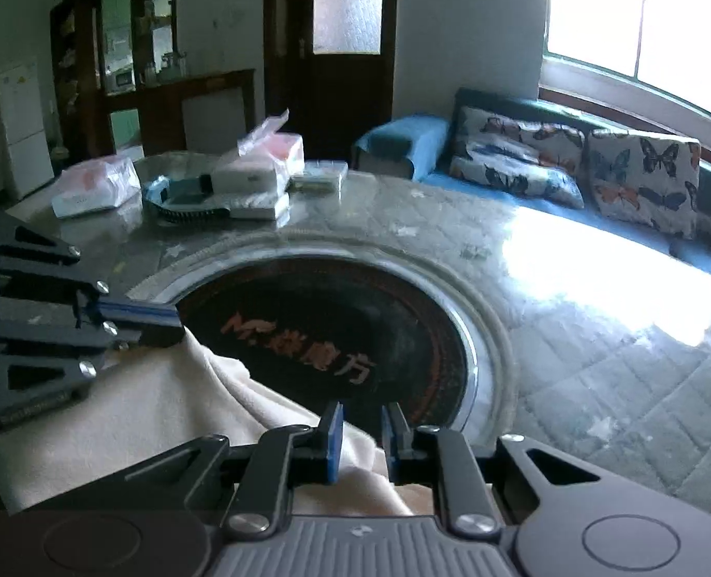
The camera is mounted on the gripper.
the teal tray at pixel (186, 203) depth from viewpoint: 42 centimeters.
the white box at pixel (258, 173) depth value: 42 centimeters.
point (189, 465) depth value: 7 centimeters.
